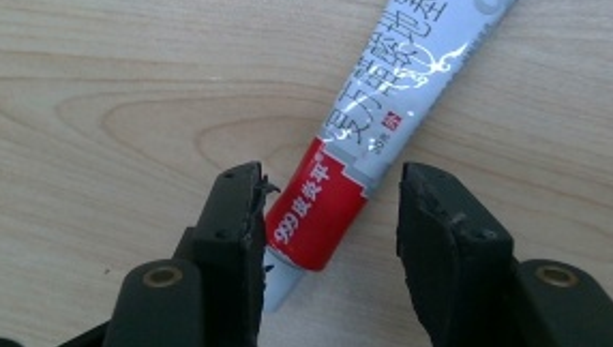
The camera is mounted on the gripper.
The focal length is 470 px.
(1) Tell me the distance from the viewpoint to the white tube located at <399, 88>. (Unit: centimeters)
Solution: Looks like 11.8cm.
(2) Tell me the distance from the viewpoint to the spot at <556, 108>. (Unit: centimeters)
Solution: Looks like 12.5cm.
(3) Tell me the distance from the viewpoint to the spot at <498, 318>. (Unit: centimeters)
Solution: Looks like 7.6cm.
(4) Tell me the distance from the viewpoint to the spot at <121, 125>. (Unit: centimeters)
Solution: Looks like 13.8cm.
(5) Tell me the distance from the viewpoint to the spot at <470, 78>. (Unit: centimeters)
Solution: Looks like 12.6cm.
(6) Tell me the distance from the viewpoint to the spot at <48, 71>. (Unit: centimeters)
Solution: Looks like 13.8cm.
